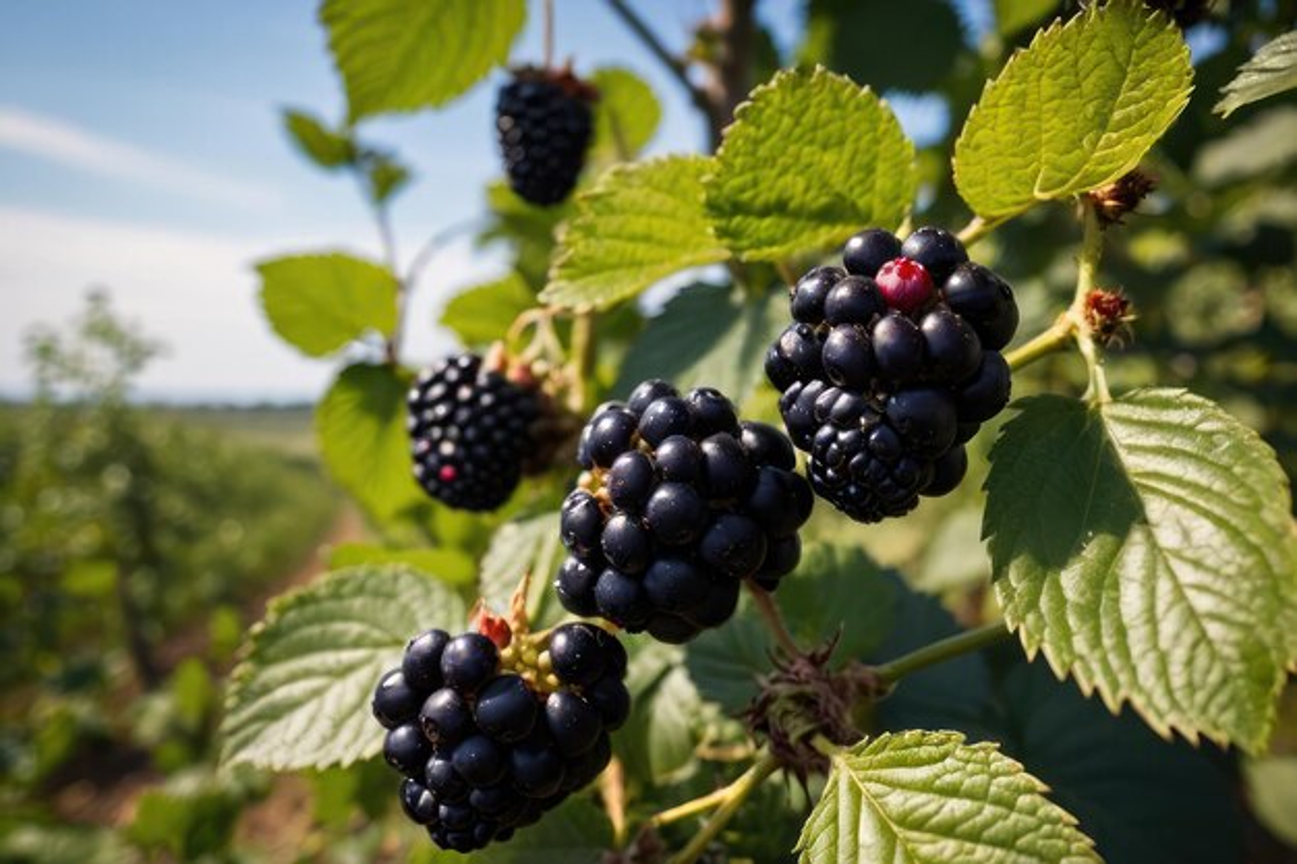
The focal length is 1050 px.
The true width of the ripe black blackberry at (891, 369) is 2.0 centimeters.
